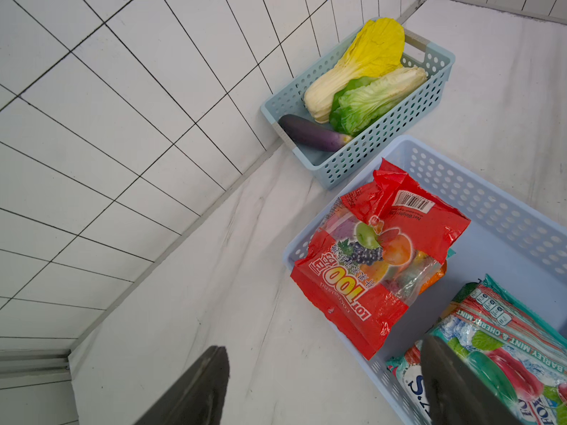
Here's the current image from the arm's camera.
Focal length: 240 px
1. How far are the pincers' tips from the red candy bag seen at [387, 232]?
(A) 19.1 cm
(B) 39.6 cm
A
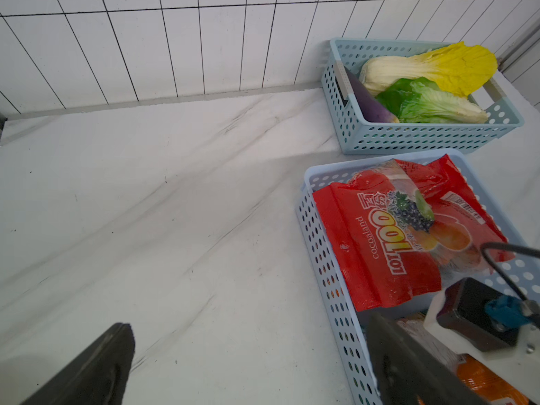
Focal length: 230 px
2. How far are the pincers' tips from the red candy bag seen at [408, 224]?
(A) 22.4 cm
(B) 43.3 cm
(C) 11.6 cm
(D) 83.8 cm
A
